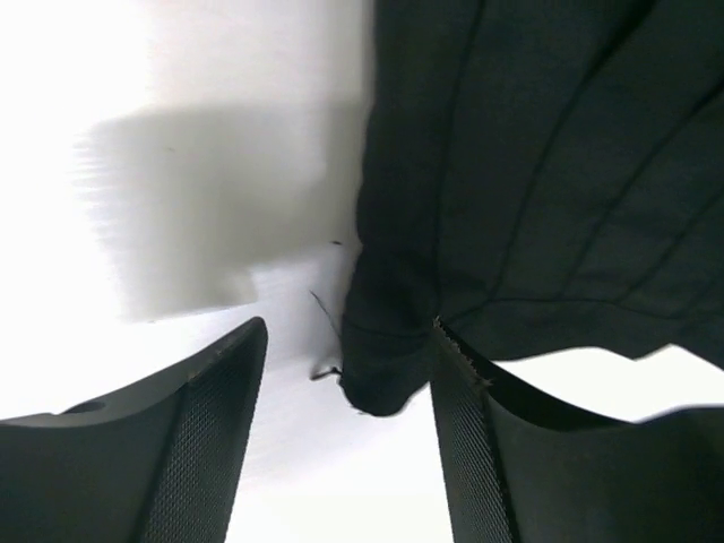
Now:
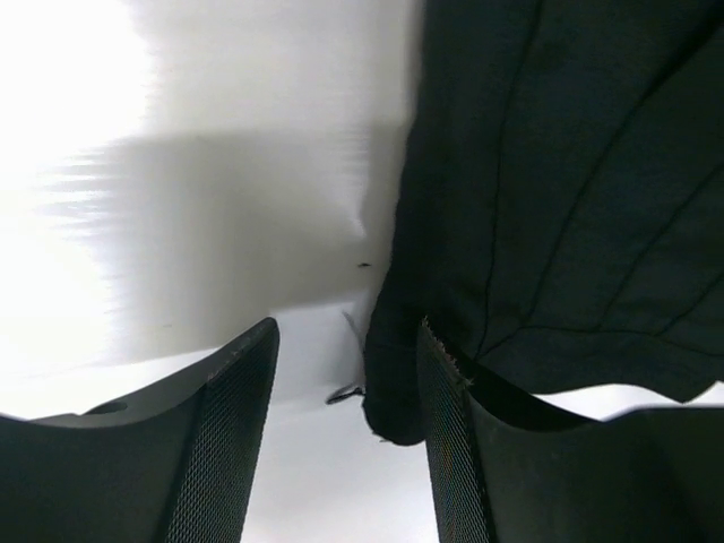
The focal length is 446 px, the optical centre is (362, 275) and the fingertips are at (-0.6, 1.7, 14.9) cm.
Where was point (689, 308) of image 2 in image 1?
[644, 276]
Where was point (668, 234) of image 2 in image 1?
[620, 207]
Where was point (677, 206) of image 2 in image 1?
[626, 180]
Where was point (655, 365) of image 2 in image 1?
[614, 330]
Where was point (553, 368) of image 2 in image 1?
[520, 336]
